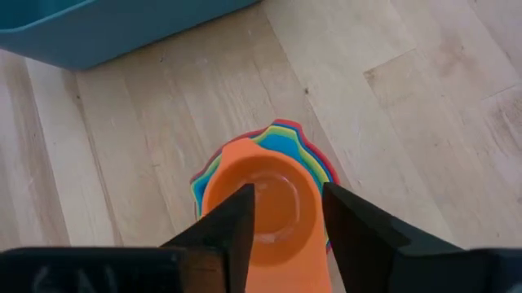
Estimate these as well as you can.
How far past the fingertips, in the pointing direction, is the orange cup at column 261, row 203?
2.6 cm
Say whether the orange cup at column 261, row 203 is left of the gripper.
yes
Find how much the orange cup at column 261, row 203 is above or below the end effector axis, per the wrist camera.
2.0 cm down
